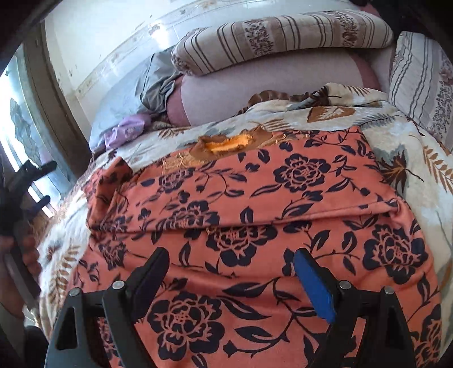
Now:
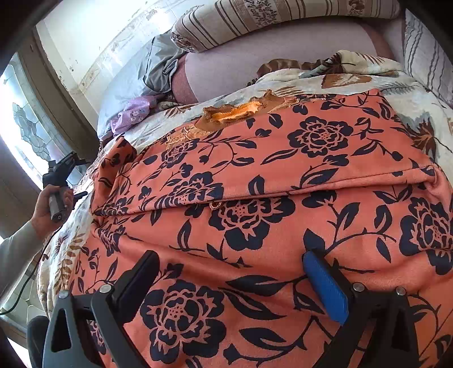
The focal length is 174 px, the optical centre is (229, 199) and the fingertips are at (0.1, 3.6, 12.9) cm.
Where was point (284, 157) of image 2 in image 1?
[270, 191]
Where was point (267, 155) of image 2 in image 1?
[255, 189]
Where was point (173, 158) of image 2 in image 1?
[170, 183]
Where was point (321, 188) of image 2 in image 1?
[298, 219]
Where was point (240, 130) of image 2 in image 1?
[232, 162]
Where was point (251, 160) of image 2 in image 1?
[242, 193]
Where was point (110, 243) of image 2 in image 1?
[113, 258]
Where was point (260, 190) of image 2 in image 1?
[250, 220]
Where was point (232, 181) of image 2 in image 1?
[226, 211]
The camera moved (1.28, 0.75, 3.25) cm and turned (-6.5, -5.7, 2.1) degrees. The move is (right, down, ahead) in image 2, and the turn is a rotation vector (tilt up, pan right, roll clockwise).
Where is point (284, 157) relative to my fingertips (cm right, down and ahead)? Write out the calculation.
In image 1: (270, 191)
Lens distortion: too large to triangulate
Depth ≈ 15.5 cm
Right of the camera ≈ 5.2 cm
Down from the camera ≈ -3.9 cm
From the fingertips = (right, down, depth) - fingertips = (5.2, -3.9, 15.5) - (0.1, 3.6, 12.9) = (5.1, -7.5, 2.6) cm
Between the fingers? no
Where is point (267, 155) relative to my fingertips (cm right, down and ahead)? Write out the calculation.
In image 1: (255, 189)
Lens distortion: too large to triangulate
Depth ≈ 16.8 cm
Right of the camera ≈ 3.8 cm
Down from the camera ≈ -4.4 cm
From the fingertips = (right, down, depth) - fingertips = (3.8, -4.4, 16.8) - (0.1, 3.6, 12.9) = (3.7, -8.0, 3.9) cm
Between the fingers? no
